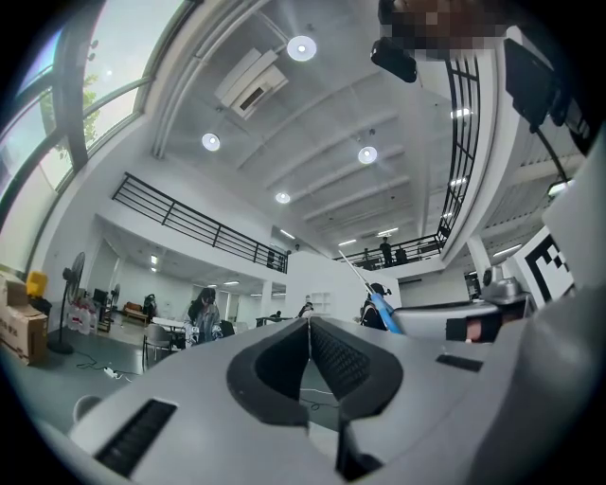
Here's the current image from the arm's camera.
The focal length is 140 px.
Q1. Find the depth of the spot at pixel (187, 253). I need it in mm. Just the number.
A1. 2902

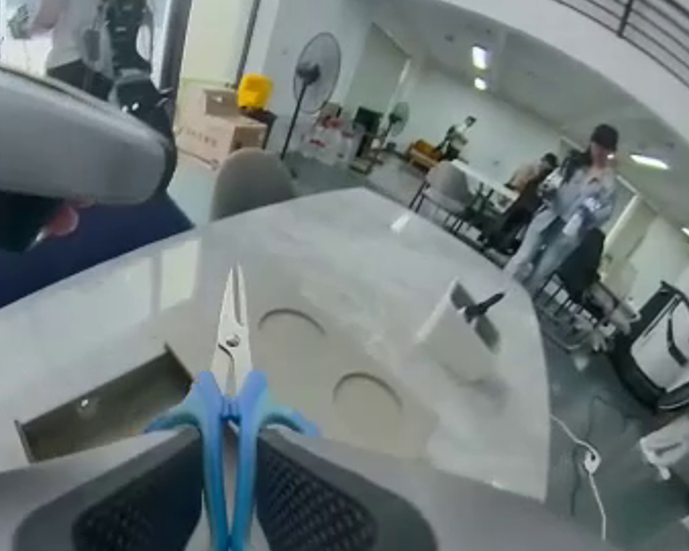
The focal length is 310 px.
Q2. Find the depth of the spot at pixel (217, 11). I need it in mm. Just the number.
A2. 2259

